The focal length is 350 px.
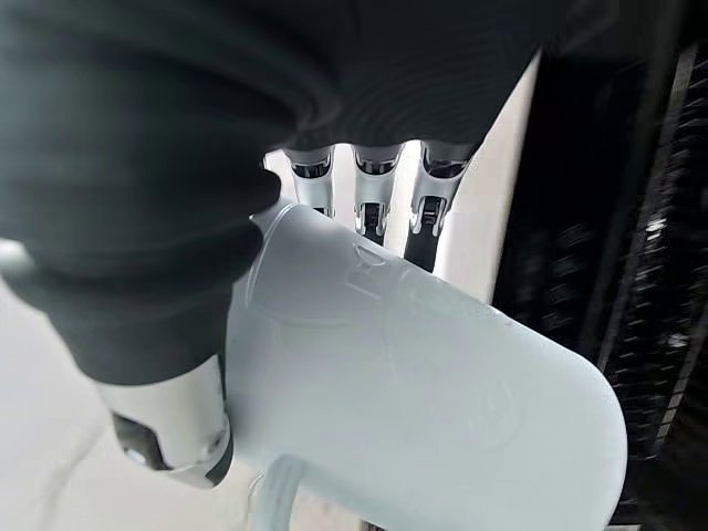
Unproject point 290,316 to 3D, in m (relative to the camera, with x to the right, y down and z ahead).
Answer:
(-0.012, 0.009, 0.093)

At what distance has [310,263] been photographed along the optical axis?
97mm

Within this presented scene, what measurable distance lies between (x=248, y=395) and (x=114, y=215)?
60mm

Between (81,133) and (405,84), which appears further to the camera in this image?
(405,84)

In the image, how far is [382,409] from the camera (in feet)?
0.30

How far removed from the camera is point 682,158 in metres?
0.26

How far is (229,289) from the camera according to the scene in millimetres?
68

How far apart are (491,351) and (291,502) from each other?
0.07 meters

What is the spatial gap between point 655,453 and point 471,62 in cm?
51.0

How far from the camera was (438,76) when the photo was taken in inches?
2.48

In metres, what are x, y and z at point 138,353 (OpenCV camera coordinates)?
(-0.035, 0.012, 0.062)

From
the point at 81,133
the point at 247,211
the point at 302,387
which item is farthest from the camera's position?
the point at 302,387

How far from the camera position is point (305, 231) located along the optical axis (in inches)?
3.92

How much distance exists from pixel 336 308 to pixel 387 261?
0.070 ft

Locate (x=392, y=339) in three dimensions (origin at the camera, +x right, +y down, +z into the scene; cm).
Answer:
(1.6, 1.6, 9.6)

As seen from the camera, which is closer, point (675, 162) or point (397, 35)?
point (397, 35)

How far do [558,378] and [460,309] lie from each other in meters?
0.04

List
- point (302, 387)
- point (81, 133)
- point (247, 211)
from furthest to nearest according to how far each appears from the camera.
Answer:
point (302, 387) → point (247, 211) → point (81, 133)

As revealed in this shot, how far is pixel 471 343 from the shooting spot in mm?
102

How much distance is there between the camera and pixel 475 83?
6.6cm

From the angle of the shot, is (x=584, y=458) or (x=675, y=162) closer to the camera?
(x=584, y=458)

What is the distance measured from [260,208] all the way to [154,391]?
4.1 centimetres

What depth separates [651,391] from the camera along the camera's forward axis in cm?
35.2
